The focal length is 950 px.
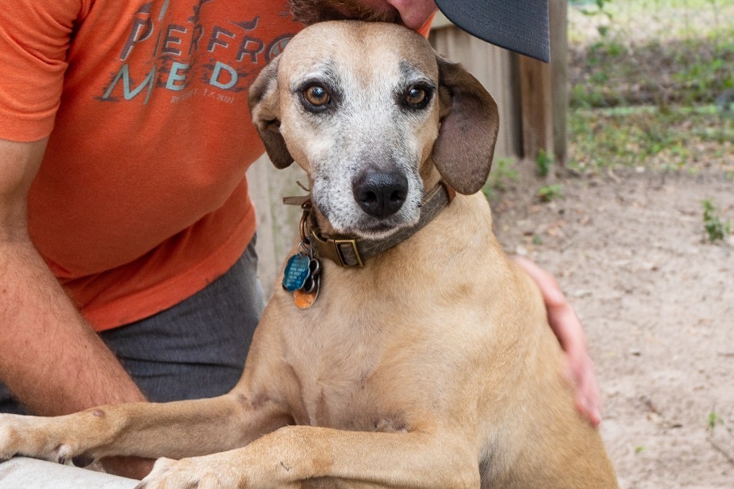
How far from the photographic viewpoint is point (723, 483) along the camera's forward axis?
3.43 metres

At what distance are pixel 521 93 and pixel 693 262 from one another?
2.13 metres

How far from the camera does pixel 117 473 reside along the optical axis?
2556mm

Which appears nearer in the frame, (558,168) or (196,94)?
(196,94)

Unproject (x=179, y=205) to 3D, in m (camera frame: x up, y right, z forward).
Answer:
(0.12, -0.55, 2.80)

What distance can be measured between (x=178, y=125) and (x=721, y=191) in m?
5.02

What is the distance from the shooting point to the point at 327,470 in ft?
6.67

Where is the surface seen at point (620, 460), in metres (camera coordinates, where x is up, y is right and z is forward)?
(-0.83, 0.98, 3.65)

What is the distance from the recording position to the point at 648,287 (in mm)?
5204

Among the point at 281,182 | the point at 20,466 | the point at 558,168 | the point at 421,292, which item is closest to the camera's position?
the point at 20,466

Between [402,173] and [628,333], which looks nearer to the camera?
[402,173]

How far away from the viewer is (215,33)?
2.58 meters

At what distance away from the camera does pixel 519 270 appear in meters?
2.66

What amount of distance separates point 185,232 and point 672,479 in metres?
1.98

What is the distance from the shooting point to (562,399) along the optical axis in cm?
255

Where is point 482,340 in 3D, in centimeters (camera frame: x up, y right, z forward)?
(-24, 29, 236)

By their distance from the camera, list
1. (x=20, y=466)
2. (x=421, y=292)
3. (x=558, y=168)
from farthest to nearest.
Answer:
1. (x=558, y=168)
2. (x=421, y=292)
3. (x=20, y=466)

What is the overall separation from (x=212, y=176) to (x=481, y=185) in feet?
2.69

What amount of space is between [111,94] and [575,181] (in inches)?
201

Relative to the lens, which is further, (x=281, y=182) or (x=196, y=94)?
(x=281, y=182)

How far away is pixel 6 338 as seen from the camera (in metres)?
2.37

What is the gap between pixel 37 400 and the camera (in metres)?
2.45

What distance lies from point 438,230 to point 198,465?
894 mm
